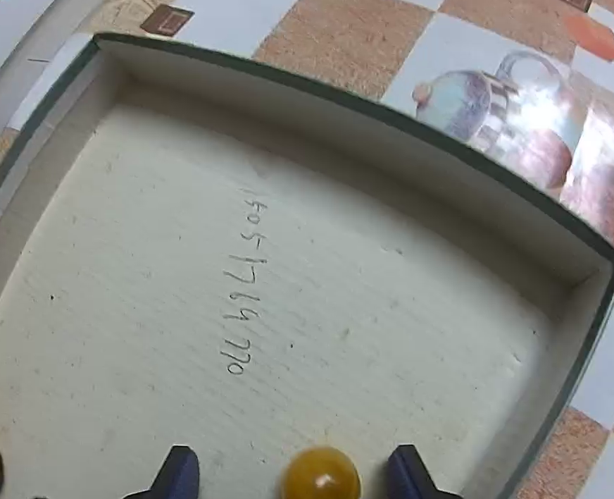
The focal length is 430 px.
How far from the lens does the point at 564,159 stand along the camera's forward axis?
141mm

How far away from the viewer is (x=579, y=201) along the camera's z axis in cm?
13.6

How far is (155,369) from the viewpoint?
0.139 meters

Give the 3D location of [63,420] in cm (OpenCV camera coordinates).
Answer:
(-9.5, 6.2, 14.0)

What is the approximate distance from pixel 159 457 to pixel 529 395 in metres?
0.122

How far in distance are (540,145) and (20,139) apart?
0.203 meters

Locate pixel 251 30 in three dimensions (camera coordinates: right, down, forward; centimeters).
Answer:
(-2.4, -10.4, 18.5)

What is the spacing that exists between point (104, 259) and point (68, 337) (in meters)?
0.034

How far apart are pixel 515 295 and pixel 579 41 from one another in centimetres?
13.5

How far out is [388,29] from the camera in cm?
17.3

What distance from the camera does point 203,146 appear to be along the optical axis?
0.533 feet

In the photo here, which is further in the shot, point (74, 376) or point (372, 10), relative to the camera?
point (372, 10)

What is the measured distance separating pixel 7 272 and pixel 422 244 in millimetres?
176

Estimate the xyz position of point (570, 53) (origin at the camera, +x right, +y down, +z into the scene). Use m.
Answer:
(0.116, -0.095, 0.156)

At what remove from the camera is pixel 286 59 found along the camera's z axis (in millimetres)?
176

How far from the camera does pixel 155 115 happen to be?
0.569 feet

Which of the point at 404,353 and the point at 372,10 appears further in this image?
the point at 372,10

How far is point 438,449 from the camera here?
11.7cm

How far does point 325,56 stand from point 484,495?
0.558 ft

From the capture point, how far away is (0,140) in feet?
0.638
